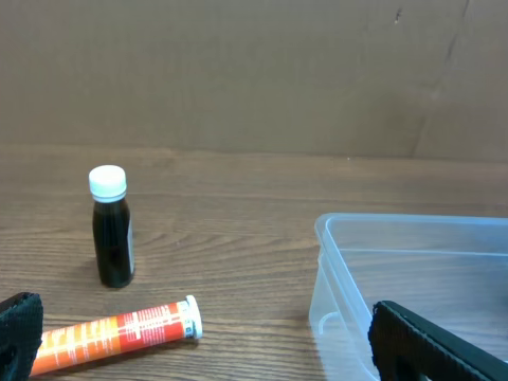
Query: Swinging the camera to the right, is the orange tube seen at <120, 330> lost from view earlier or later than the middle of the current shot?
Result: earlier
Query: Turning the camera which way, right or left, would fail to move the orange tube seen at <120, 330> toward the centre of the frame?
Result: right
